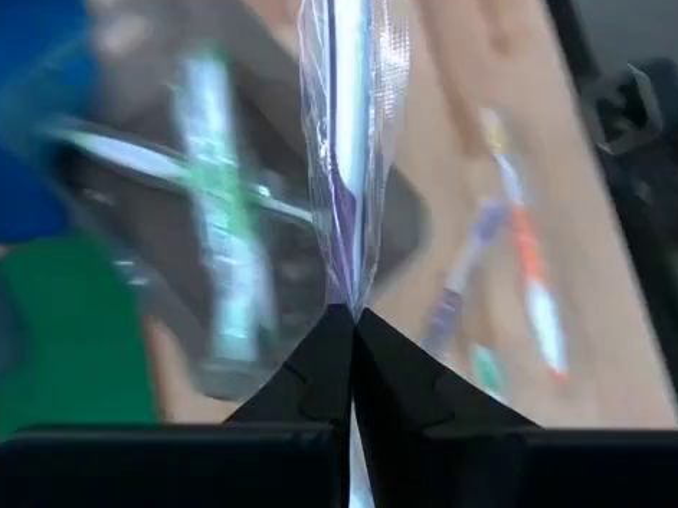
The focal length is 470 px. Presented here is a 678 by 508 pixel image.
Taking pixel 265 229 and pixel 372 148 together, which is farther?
pixel 265 229

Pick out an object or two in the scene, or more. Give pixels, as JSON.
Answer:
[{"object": "wrapped toothbrush", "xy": [347, 274]}]

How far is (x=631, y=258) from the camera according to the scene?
33.1 cm

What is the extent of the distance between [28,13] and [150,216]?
16.4cm

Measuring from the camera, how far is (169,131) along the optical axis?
0.966ft

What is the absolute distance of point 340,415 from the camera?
0.061 metres

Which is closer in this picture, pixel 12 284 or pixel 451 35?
pixel 12 284

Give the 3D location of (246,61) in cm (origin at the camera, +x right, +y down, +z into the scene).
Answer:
(-6.4, -13.3, 31.7)

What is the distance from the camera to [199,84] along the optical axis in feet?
0.875

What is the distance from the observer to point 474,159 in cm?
32.8

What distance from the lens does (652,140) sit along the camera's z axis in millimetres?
295

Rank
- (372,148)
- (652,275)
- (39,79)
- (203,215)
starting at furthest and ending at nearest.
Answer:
(652,275) > (39,79) > (203,215) > (372,148)

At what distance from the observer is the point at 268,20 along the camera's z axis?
32.4cm

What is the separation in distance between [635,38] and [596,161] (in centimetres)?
11.3

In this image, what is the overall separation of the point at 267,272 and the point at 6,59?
0.225 m

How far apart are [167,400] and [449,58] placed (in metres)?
0.299

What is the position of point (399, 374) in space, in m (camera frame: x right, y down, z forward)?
(0.009, 0.019, 0.073)

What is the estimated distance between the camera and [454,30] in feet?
1.119
